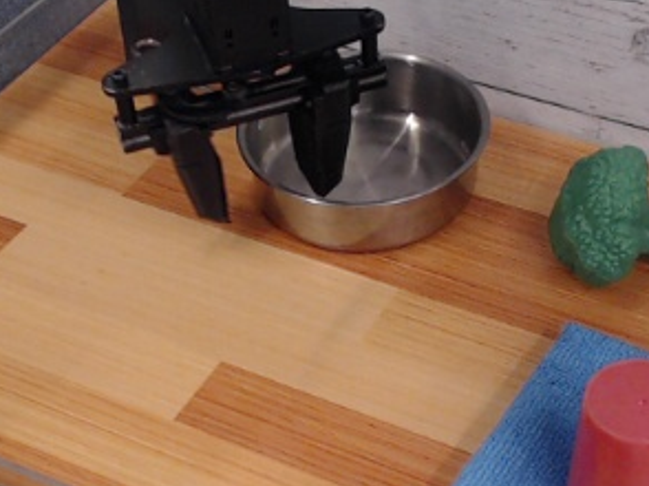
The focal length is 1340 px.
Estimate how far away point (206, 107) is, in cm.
48.1
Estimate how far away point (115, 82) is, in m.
0.462
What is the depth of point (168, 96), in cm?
47.4
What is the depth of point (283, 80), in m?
0.492
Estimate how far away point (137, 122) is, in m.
0.476
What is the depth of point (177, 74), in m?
0.465
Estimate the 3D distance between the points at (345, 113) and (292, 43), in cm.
3.7
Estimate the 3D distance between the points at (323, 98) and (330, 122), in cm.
1.2
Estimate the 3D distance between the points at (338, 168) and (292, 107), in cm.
3.2
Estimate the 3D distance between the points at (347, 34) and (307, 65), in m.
0.025
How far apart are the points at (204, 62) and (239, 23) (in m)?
0.024
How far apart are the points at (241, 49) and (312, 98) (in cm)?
4.0
